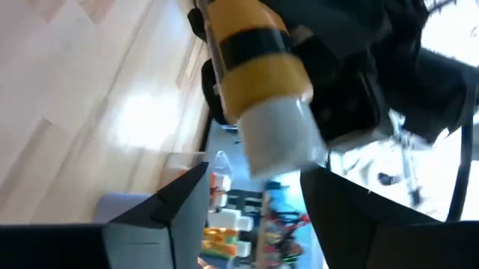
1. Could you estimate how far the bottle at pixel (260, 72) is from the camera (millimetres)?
81 millimetres from the camera.
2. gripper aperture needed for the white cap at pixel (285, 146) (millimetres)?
Best guess: 26 millimetres.
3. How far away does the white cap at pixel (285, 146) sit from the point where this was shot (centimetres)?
Maybe 7.7 centimetres.
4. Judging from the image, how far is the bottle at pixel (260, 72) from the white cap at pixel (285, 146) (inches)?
roughly 1.0 inches
